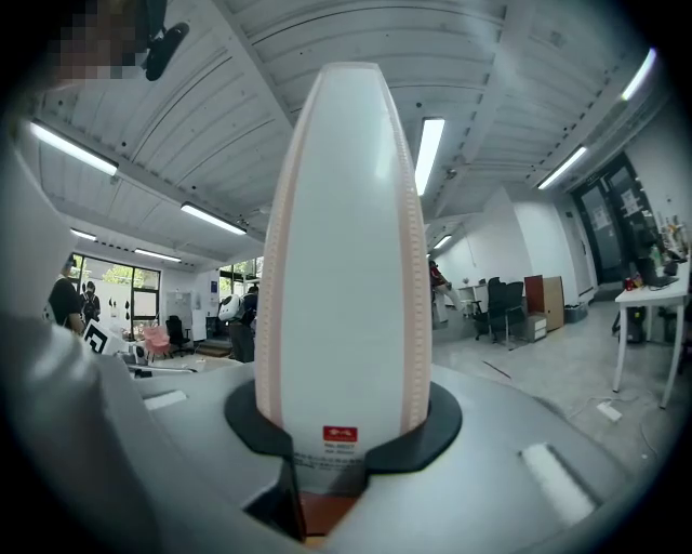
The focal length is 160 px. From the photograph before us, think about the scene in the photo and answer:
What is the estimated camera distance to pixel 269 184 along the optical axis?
2095mm

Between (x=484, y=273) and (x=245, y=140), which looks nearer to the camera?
(x=245, y=140)

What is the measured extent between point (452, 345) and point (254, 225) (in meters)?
4.655

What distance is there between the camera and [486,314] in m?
2.496

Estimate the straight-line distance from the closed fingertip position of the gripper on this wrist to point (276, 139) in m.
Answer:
2.110

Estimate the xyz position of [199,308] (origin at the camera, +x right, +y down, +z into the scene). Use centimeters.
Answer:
(-550.2, 144.8, 479.2)

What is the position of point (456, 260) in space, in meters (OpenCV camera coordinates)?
(3.504, -0.319, 4.597)

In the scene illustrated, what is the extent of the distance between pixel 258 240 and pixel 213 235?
1.119 meters

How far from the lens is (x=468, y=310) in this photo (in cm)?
349.9

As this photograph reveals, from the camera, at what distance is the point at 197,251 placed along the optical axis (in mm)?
3460

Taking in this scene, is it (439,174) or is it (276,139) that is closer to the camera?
(276,139)

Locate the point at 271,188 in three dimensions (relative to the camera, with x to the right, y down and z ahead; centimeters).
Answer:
(-112.6, -123.1, 218.8)

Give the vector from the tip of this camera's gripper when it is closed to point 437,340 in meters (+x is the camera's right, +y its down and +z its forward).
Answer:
(1.941, 1.439, 2.945)

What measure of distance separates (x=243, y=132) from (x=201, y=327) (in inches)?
258.99

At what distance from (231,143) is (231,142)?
0.014 metres

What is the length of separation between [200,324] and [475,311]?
8639 mm

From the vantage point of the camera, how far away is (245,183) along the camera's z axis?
6.406 feet

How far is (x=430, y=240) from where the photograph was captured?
4.787m

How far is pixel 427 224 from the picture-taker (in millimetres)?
3827

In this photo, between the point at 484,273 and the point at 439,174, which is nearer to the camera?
the point at 439,174

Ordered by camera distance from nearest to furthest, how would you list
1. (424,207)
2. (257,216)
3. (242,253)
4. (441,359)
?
1. (441,359)
2. (257,216)
3. (424,207)
4. (242,253)

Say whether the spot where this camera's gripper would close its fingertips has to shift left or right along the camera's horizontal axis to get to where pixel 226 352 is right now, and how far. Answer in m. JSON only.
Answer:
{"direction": "left", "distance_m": 3.291}

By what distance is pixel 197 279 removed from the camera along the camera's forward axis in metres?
4.881

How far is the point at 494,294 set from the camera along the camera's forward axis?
2525 millimetres

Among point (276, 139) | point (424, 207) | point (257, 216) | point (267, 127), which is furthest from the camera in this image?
point (424, 207)

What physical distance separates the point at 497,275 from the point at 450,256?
7.149 feet

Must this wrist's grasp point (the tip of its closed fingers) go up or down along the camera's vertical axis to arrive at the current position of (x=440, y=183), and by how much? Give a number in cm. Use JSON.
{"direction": "up", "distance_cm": 158.5}
